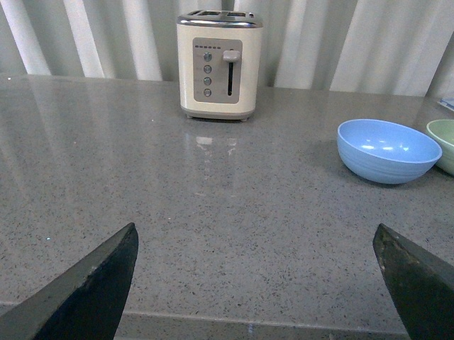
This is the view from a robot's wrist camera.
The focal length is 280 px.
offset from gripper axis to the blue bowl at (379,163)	right by 0.18 m; down by 0.09 m
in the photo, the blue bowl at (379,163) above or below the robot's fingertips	above
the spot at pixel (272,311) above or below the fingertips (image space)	below
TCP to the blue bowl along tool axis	0.23 m
